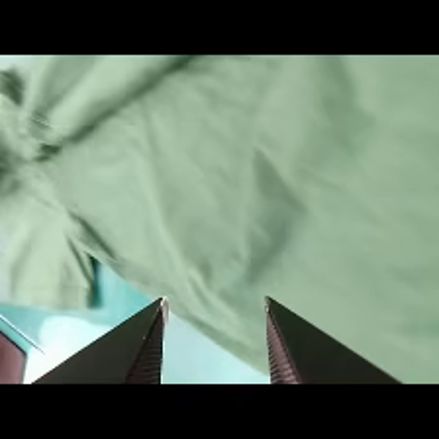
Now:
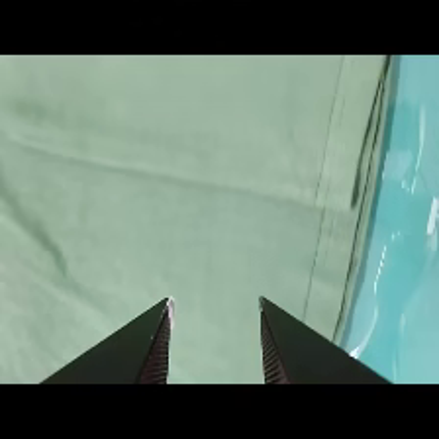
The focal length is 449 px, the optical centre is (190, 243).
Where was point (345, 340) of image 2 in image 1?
out of view
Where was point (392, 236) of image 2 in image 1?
out of view
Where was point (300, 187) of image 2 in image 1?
out of view
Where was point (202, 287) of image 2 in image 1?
[427, 341]
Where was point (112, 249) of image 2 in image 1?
[330, 265]
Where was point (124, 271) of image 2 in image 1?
[334, 291]
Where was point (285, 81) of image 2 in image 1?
out of view
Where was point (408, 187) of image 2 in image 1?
out of view
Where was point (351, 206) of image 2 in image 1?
out of view
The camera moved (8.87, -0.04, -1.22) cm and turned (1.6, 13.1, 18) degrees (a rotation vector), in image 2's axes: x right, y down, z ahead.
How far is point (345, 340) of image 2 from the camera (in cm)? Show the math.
In image 1: out of view, so can't triangulate
Estimated depth ≈ 30.5 cm
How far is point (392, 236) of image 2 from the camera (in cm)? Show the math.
In image 1: out of view, so can't triangulate
Estimated depth ≈ 27.8 cm
